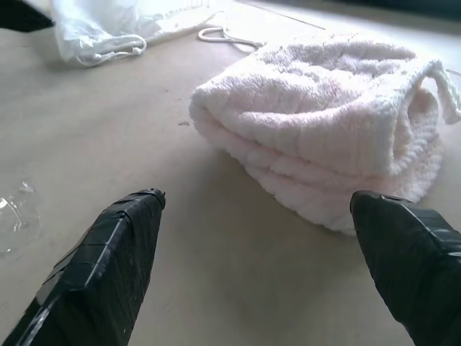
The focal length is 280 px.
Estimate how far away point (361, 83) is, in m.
0.160
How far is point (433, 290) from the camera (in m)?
0.061
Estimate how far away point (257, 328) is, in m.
0.120
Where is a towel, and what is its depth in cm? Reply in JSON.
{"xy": [327, 117], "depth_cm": 14.2}
